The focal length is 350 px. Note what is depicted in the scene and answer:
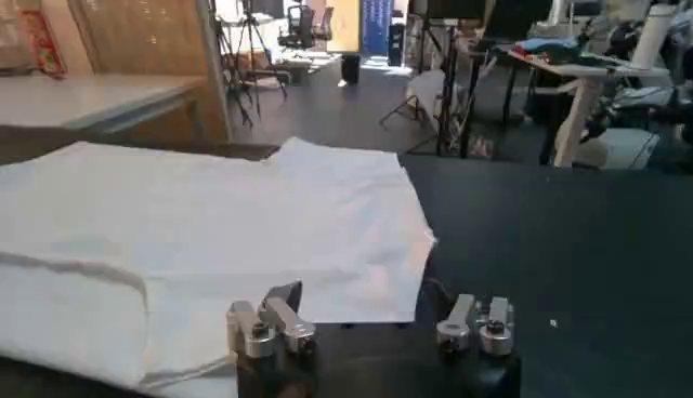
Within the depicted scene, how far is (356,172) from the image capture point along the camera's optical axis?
0.508 meters

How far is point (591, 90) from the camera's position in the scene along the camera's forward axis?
1330 millimetres

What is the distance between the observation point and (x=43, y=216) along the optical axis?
40.9 cm

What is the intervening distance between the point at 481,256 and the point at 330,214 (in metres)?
0.168

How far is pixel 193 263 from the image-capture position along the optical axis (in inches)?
12.96

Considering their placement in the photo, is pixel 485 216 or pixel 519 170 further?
pixel 519 170

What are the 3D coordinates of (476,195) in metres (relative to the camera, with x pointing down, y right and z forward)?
(-0.011, 0.164, 0.450)

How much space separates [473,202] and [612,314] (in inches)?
7.41

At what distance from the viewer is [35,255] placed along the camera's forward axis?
33.2 centimetres

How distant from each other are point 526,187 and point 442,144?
212.4 centimetres

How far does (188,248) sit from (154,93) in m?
0.839

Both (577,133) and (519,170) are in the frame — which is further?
(577,133)

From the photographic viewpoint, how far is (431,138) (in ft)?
10.097

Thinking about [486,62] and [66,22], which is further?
[486,62]

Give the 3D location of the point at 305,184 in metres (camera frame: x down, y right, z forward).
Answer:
(-0.026, -0.058, 0.477)

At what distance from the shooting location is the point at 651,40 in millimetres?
1222

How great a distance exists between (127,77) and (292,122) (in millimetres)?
2364

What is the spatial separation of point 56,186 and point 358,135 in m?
2.839

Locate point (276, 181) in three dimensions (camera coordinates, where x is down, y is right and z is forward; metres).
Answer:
(-0.031, -0.100, 0.489)

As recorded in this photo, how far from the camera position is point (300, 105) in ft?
13.620

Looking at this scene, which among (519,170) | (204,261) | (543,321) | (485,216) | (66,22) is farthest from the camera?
(66,22)

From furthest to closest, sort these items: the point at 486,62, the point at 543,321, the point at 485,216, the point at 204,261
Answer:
the point at 486,62 → the point at 485,216 → the point at 204,261 → the point at 543,321

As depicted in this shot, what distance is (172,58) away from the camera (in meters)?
1.334
